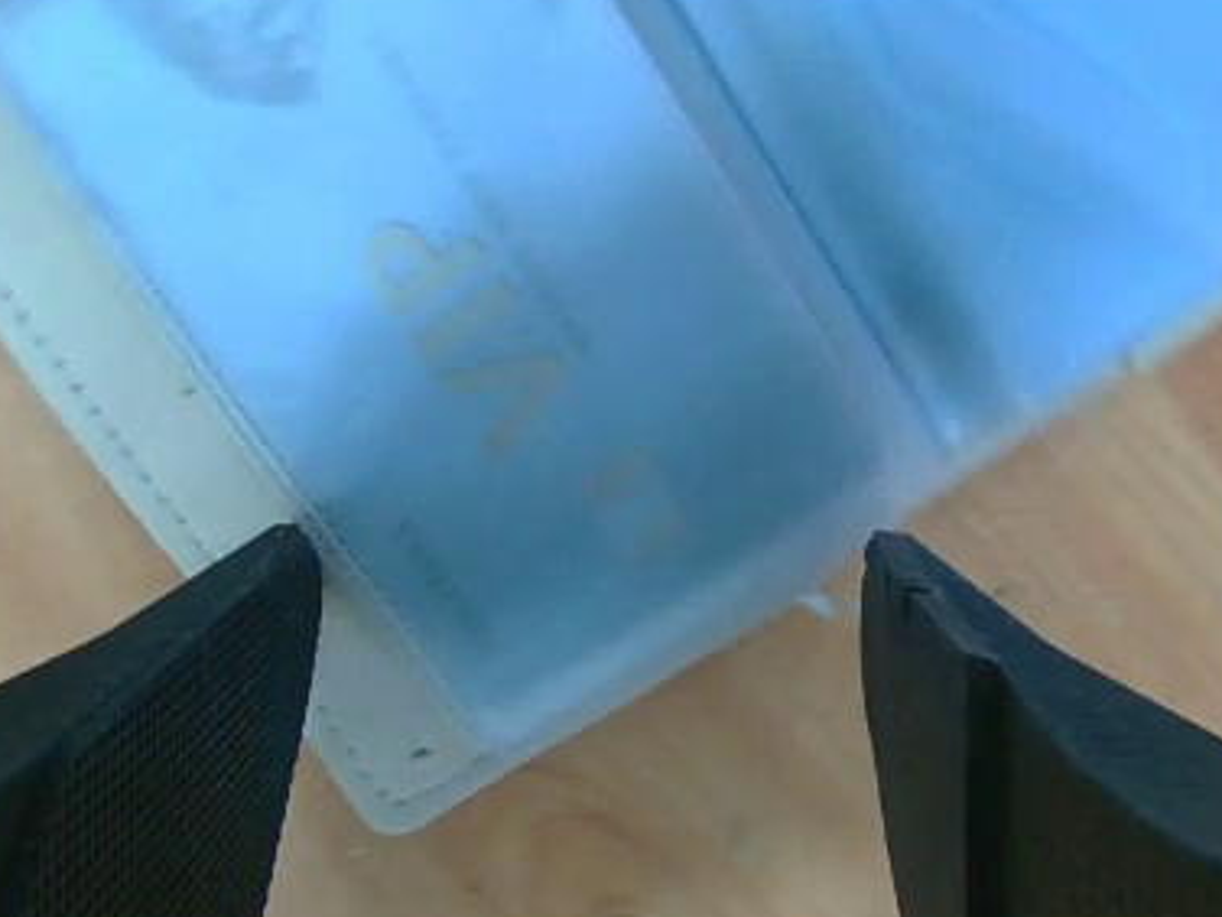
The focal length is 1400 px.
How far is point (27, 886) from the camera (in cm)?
7.7
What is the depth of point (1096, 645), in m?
0.168
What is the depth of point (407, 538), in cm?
15.1
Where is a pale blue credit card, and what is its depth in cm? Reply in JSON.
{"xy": [320, 60], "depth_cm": 14.2}
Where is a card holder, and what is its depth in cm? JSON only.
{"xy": [703, 53], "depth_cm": 14.5}
